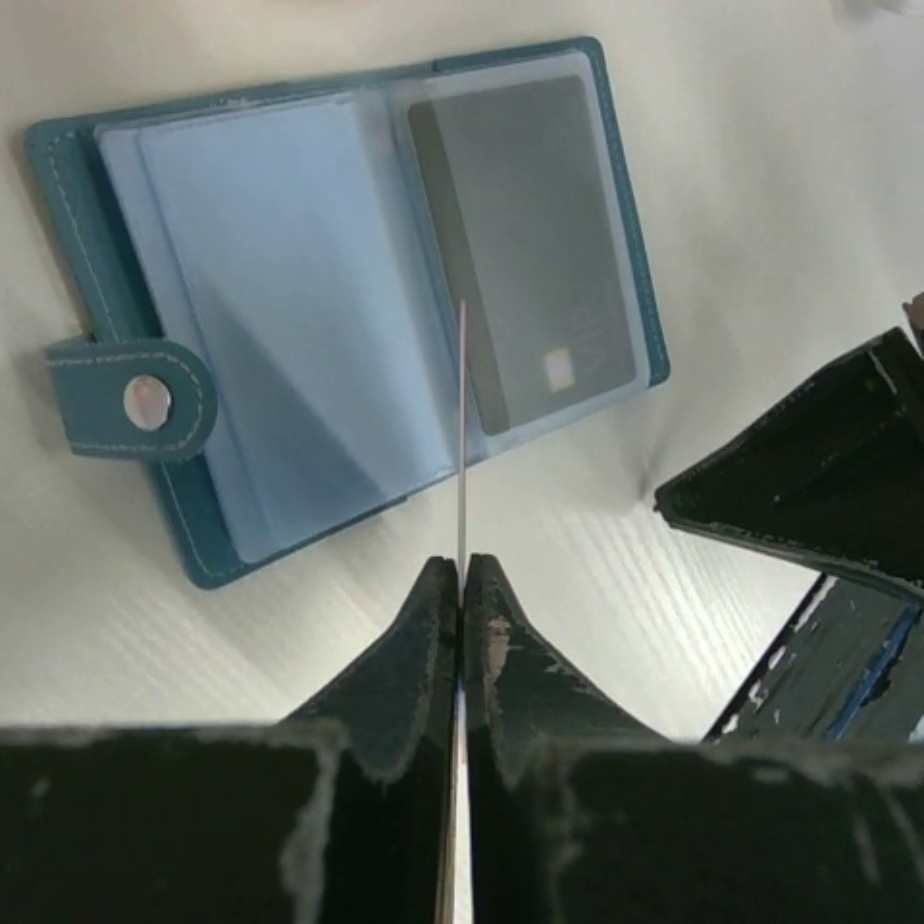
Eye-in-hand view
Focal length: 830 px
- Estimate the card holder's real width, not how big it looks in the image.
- 4.0 inches
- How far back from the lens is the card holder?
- 7.3 inches
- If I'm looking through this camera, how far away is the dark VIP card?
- 8.3 inches
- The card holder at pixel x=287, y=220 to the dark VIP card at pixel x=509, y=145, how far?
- 2.5 inches
